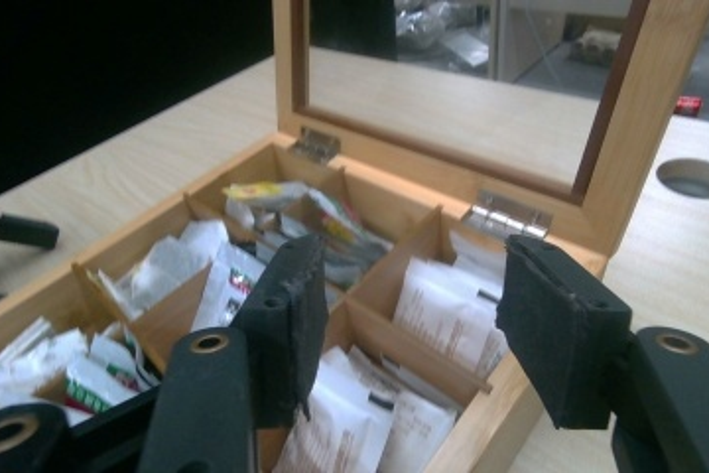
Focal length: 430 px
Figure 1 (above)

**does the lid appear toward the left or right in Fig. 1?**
right

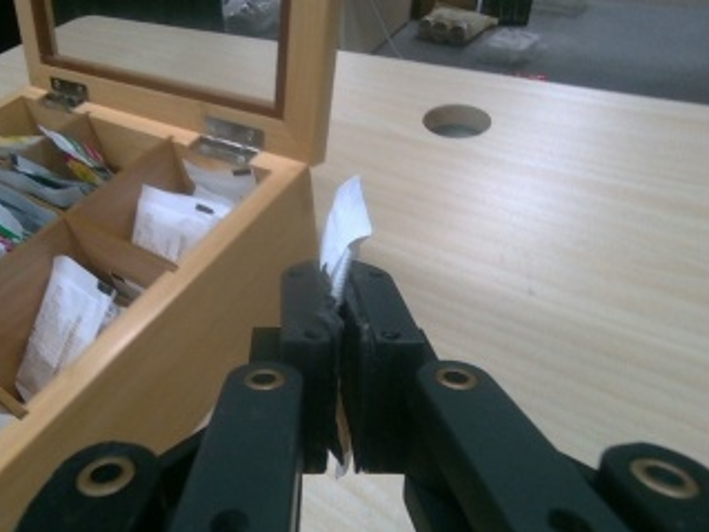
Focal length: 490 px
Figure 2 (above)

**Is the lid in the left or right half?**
left

